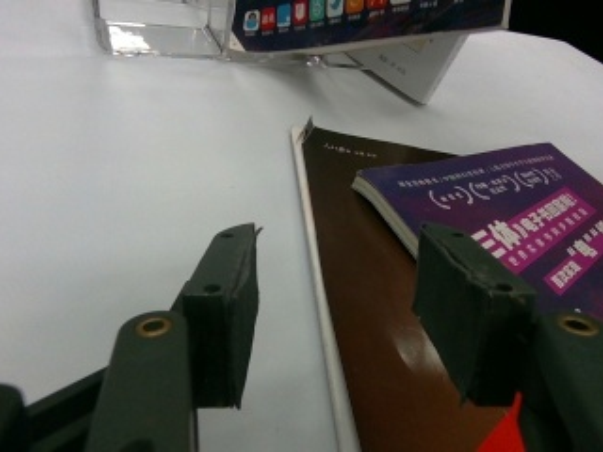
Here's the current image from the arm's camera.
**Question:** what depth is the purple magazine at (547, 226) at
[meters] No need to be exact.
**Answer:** ~0.22 meters

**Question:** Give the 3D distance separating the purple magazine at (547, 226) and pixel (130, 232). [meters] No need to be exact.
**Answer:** ~0.21 meters

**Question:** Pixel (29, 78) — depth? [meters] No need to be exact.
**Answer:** ~0.22 meters

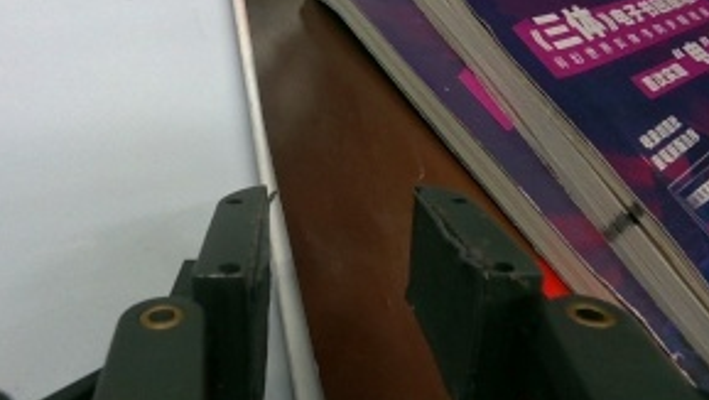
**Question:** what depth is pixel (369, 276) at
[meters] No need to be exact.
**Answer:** ~0.13 meters

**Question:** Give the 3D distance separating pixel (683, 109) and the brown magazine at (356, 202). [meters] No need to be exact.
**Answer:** ~0.12 meters

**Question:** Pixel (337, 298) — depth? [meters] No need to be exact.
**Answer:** ~0.12 meters

